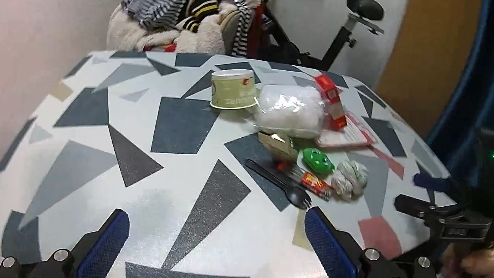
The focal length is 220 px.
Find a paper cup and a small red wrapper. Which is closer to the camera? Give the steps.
Paper cup: pixel (234, 90), depth ≈ 33.2 cm
Small red wrapper: pixel (314, 184), depth ≈ 26.0 cm
Comparison: 26.0 < 33.2
Closer to the camera: small red wrapper
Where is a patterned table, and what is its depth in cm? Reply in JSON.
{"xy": [146, 130], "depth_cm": 31.9}
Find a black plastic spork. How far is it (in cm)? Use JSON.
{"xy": [279, 184], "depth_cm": 26.5}
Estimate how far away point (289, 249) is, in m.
0.20
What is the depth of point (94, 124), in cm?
31.6
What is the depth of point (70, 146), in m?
0.27
